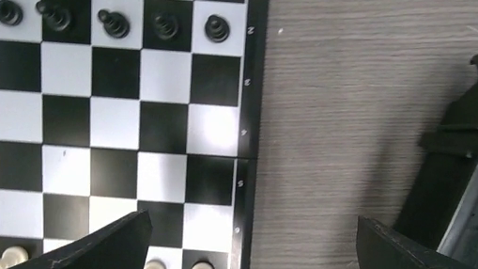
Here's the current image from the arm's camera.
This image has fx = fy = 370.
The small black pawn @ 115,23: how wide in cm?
1.4
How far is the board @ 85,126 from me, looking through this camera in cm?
23.6
